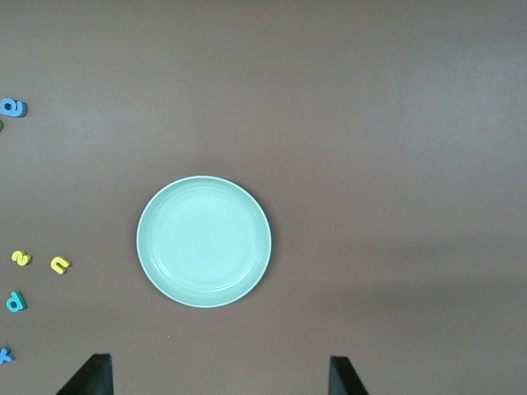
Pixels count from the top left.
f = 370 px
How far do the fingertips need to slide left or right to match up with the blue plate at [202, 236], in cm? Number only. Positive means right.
-5.5
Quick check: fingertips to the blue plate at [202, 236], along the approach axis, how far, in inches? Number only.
15.9
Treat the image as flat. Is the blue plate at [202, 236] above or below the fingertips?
above
